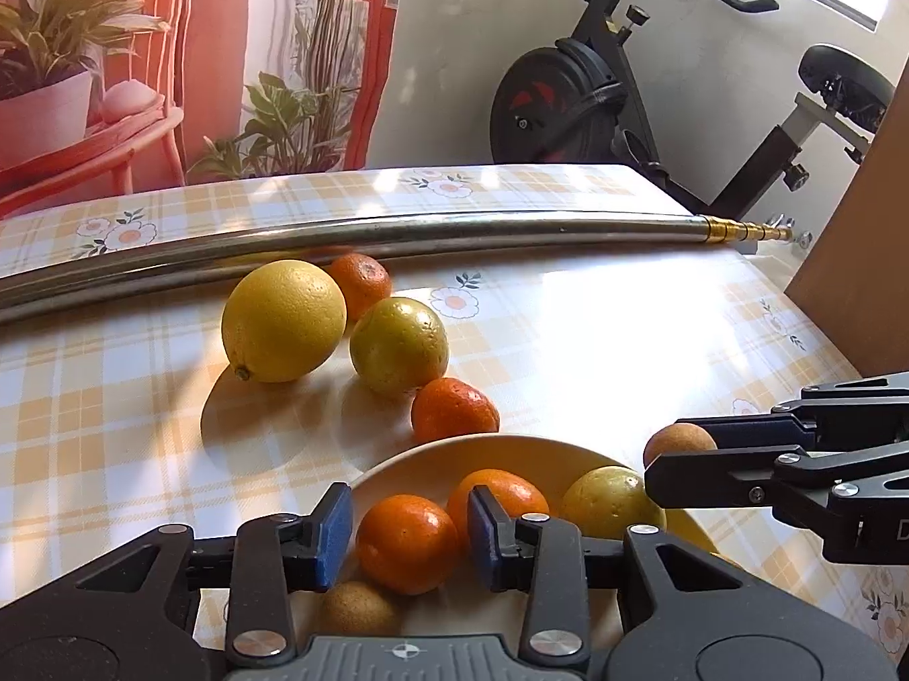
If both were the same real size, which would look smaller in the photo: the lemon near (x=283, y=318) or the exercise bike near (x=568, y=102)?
the exercise bike
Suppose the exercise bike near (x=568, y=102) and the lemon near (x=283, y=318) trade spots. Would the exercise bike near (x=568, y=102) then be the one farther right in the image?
no
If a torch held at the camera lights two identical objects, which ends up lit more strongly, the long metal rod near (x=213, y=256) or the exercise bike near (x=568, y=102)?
the long metal rod
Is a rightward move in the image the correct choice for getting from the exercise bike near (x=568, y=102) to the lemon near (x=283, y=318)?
no
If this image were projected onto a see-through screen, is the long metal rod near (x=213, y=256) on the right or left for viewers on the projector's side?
left
